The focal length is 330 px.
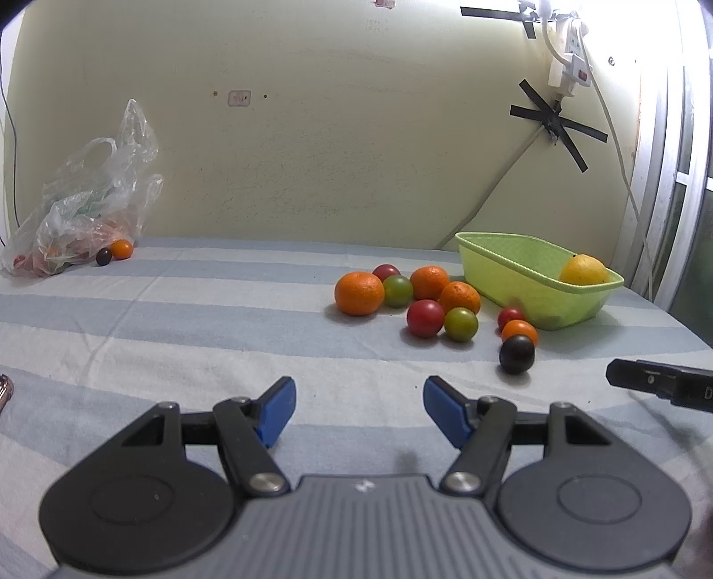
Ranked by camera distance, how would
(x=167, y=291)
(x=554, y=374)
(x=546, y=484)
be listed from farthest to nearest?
(x=167, y=291)
(x=554, y=374)
(x=546, y=484)

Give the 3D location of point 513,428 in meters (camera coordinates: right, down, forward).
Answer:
(0.043, 0.035, 0.084)

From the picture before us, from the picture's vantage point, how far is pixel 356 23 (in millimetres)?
356

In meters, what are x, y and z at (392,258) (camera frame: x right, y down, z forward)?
(0.038, -0.064, 0.452)

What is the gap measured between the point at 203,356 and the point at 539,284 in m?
0.28

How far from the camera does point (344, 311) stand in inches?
11.19

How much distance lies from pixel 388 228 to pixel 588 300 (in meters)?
0.32

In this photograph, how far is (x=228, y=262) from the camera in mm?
378

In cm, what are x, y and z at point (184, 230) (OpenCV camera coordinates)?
(-28.6, -11.9, 46.9)

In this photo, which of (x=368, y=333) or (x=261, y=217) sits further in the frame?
(x=261, y=217)

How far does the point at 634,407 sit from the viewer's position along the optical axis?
0.19 m

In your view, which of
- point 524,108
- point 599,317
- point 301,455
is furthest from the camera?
point 524,108

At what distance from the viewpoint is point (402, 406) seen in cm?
19.3

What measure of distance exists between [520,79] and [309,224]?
1.410ft

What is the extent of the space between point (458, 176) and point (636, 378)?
416 millimetres

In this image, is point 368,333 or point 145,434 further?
point 368,333

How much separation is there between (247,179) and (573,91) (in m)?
0.56

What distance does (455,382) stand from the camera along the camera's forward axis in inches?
8.51

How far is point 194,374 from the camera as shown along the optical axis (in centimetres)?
19.5

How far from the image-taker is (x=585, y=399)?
0.659ft

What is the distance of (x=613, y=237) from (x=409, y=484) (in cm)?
75.8

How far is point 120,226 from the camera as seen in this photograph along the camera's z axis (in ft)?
1.23

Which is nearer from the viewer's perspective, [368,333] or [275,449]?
[275,449]
